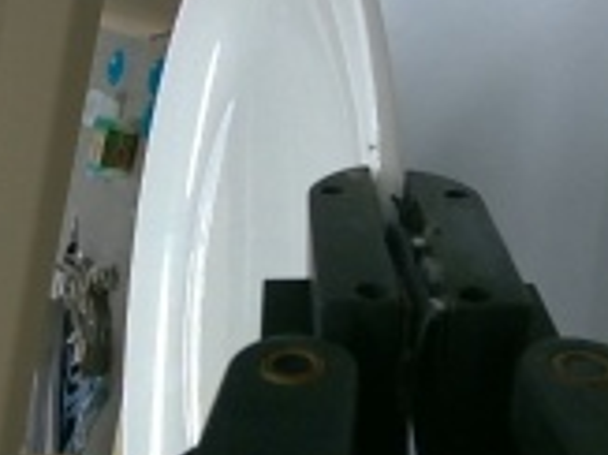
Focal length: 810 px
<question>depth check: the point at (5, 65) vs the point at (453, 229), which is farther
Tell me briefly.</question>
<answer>Farther: the point at (5, 65)</answer>
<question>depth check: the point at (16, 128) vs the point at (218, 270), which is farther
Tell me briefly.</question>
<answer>Farther: the point at (16, 128)</answer>
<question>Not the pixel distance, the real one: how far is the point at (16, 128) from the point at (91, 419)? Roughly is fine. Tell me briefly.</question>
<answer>approx 93 cm</answer>
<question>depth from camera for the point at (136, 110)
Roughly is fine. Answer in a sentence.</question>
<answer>The point at (136, 110) sits about 224 cm away.</answer>
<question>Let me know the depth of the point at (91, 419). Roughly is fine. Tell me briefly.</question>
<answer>Around 214 cm.</answer>
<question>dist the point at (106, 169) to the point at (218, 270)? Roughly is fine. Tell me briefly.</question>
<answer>Close to 209 cm.</answer>
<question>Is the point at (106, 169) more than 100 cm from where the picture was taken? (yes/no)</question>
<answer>Yes.</answer>
